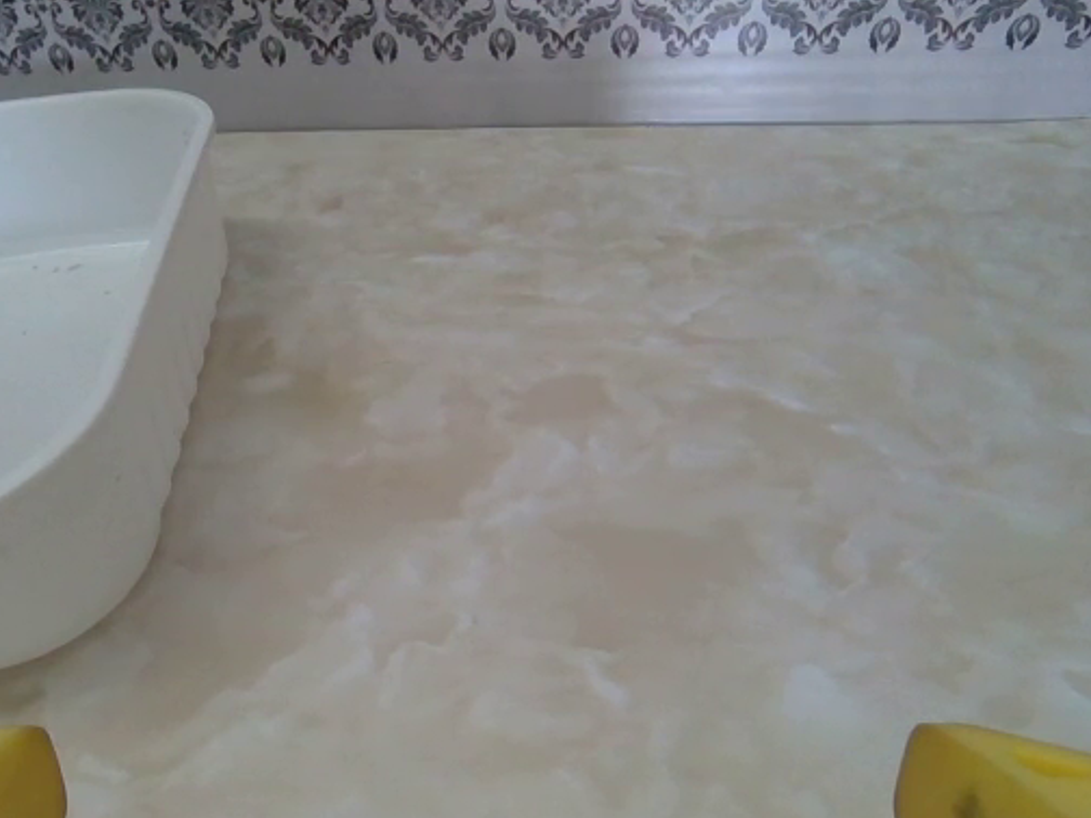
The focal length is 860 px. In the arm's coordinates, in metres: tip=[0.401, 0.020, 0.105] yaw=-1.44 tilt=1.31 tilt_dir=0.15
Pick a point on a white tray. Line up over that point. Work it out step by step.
White tray: pixel (3, 267)
Where the gripper would land: below the picture
Offset right in the picture ≈ -0.210 m
Offset up in the picture ≈ 0.278 m
Picture right, in the arm's axes = (cos(yaw), sin(yaw)) = (cos(-1.44), sin(-1.44)) = (0.130, -0.991)
Picture up, in the arm's axes = (-sin(yaw), cos(yaw)) = (0.991, 0.130)
Move = offset right × picture right + offset up × picture up = -0.210 × (0.130, -0.991) + 0.278 × (0.991, 0.130) = (0.248, 0.244) m
Goal = tip + move = (0.401, 0.020) + (0.248, 0.244) = (0.649, 0.264) m
Length of the move = √(0.248² + 0.244²) = 0.348 m
Already lined up (within 0.02 m)? 0.348 ≥ 0.02, so no
